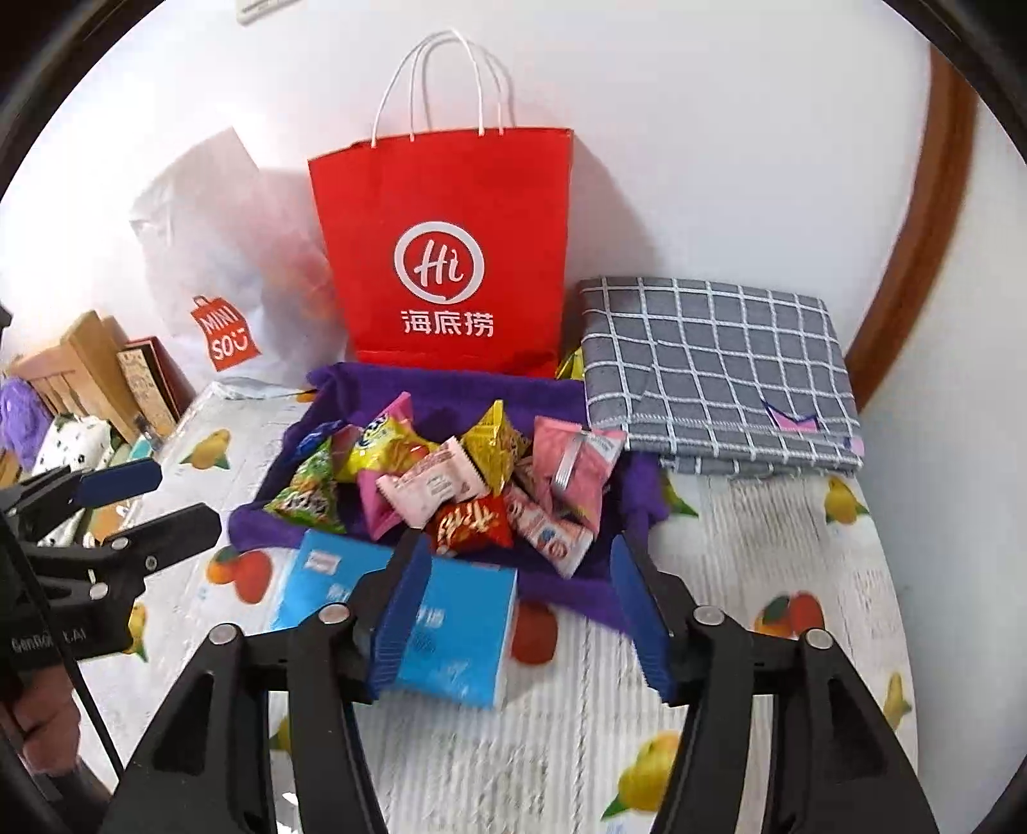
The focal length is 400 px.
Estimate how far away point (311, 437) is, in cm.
31.8
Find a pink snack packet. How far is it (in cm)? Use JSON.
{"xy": [447, 476], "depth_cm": 31.5}
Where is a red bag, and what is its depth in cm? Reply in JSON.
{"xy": [447, 227], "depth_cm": 29.8}
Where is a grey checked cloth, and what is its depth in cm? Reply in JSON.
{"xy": [714, 378], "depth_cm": 37.6}
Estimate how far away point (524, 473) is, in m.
0.339
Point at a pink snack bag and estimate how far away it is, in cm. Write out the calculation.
Position in the image: (565, 450)
Edges: (532, 459), (606, 481)
Span in pixels = √((606 − 532)² + (481 − 459)²) = 77 px
True span ≈ 6.1 cm
Distance from the camera = focal length × true span / span in pixels = 400 × 6.1 / 77 = 31.7 cm
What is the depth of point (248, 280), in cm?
30.1
